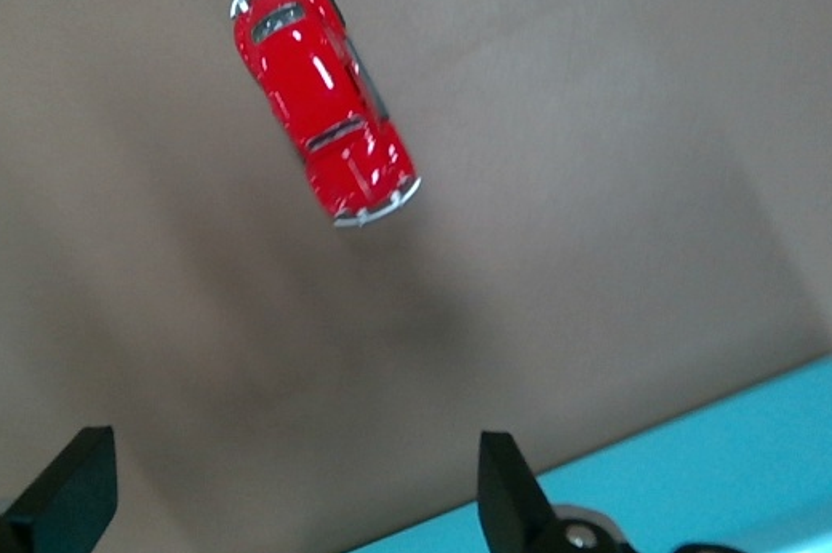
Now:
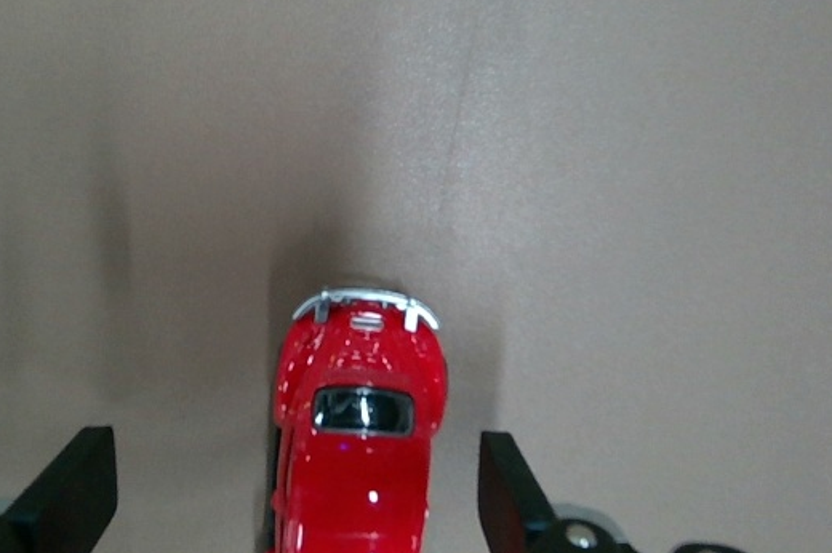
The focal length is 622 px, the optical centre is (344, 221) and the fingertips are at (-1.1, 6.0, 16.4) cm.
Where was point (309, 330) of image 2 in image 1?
[241, 18]
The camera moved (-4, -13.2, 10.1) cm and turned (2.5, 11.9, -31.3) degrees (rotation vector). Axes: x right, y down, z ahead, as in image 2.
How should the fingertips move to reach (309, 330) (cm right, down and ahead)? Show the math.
Match in image 1: (241, 18)
Lens distortion: small
Corrected for the turn = (241, 18) rotated by (-2.5, -11.9, 31.3) degrees = (230, -20)
Disparity in y = -20 - 330 = -350 px
Pixels from centre = -20 - 221 = -241 px
Depth = (focal length * move down - pixels from centre * move ahead) / disparity = (622 * (-13.2) - (-241) * 10.1) / (-350) = (-8210.4 - (-2434.1)) / (-350) = -5776.3 / (-350) = 16.5 cm
Right of the camera = (x - centre x) * depth / focal length = (309 - 344) * 16.5 / 622 = -0.9 cm
Down from the camera = (y - centre y) * depth / focal length = (330 - 221) * 16.5 / 622 = 2.9 cm
Offset = (right, down, depth) - fingertips = (-0.9, 2.9, 16.5) - (-1.1, 6.0, 16.4) = (0.2, -3.1, 0.1) cm
Between the fingers? no
